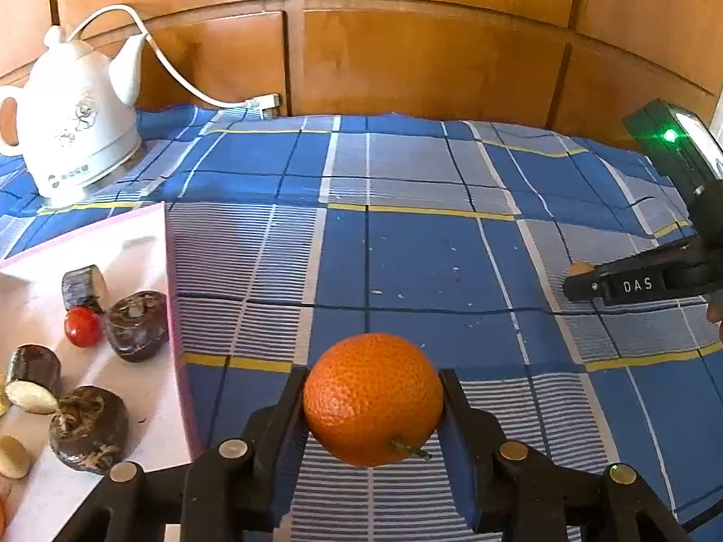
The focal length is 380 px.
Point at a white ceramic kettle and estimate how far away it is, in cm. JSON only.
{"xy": [74, 117], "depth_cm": 26.3}
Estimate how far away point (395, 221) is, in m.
0.30
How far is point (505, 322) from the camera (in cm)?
23.4
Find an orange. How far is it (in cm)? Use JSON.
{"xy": [372, 392], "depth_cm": 8.9}
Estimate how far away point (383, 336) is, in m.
0.10
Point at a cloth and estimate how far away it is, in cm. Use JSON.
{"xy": [314, 230], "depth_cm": 28.8}
